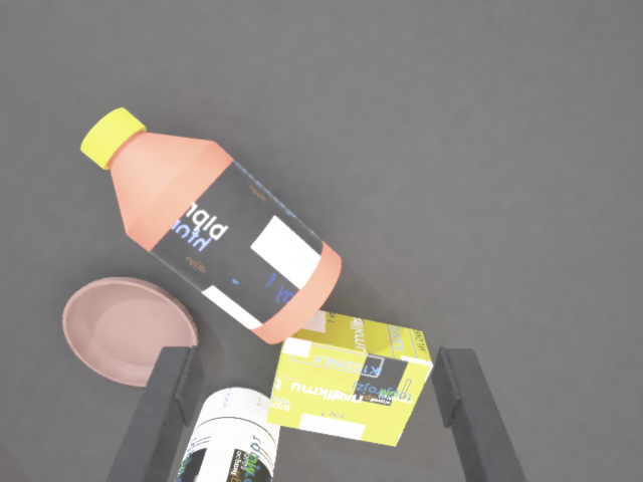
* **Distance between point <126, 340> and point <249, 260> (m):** 0.17 meters
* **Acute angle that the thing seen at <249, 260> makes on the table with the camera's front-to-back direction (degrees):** 49°
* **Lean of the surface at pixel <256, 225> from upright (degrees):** 40°
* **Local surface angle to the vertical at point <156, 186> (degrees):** 49°
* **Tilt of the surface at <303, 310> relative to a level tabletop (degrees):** 20°
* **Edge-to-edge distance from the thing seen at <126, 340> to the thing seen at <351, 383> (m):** 0.06 meters
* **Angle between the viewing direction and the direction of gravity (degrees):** 26°
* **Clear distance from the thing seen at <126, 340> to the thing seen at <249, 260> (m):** 0.05 meters
